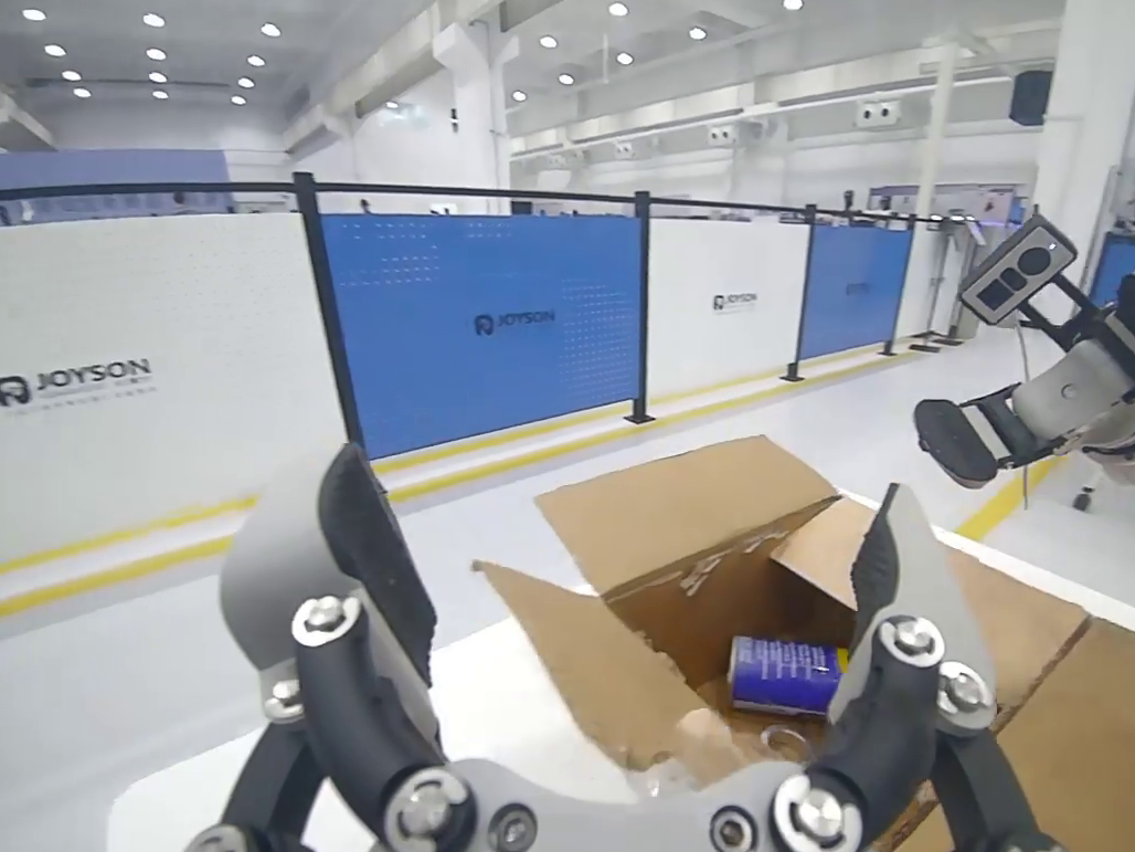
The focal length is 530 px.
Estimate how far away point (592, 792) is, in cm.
42.4
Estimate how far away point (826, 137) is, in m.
7.184
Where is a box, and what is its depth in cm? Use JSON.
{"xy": [1116, 717], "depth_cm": 28.8}
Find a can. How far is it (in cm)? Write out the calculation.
Pixel: (785, 673)
Edge pixels: (782, 716), (790, 643)
Size in pixels = √((790 − 782)² + (716 − 643)²) = 73 px
True size ≈ 6.5 cm
Depth = focal length × true size / size in pixels = 530 × 6.5 / 73 = 47.2 cm
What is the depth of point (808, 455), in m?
2.624
